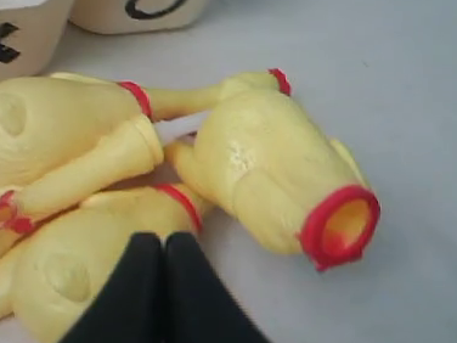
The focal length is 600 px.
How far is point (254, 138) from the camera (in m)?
0.356
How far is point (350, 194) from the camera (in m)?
0.318
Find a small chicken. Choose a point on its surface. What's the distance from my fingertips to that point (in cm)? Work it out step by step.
Where the fingertips would meet: pixel (167, 274), depth: about 12.0 cm
Small chicken: pixel (261, 161), depth: about 34.9 cm
Ahead = object depth - fingertip depth = 34.9 - 12.0 = 22.9 cm
Right of the fingertips: about 5.8 cm
Down from the fingertips: about -0.5 cm
Straight-line distance = sqrt(ahead^2 + right^2 + down^2) = sqrt(22.9^2 + 5.8^2 + (-0.5)^2) = 23.6 cm
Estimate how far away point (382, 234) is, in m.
0.511
